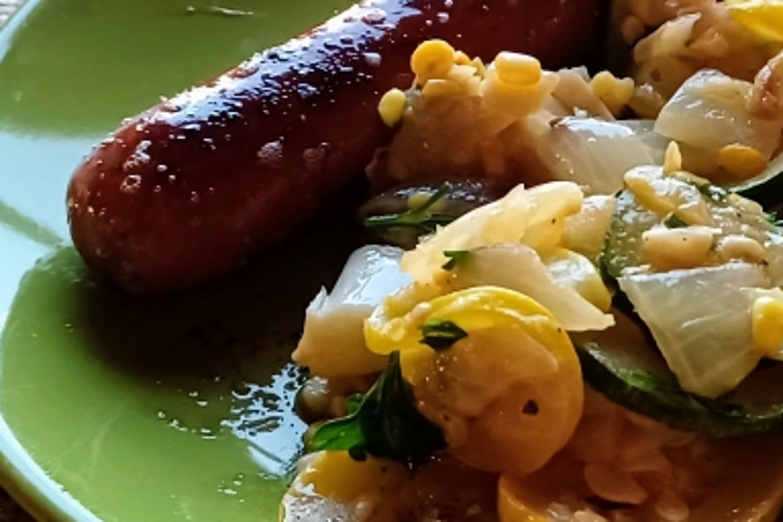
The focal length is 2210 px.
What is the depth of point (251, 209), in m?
0.399
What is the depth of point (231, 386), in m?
0.391
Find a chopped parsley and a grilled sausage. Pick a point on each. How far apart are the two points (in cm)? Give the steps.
Chopped parsley: at (384, 425), depth ≈ 34.8 cm
Grilled sausage: at (337, 82), depth ≈ 40.5 cm
Gap in the image plane ≈ 5.7 cm
Depth gap = 40.5 − 34.8 = 5.7 cm
Distance = √(gap in the image plane² + depth gap²) = √(5.7² + 5.7²) = 8.1 cm
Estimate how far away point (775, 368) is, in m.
0.341
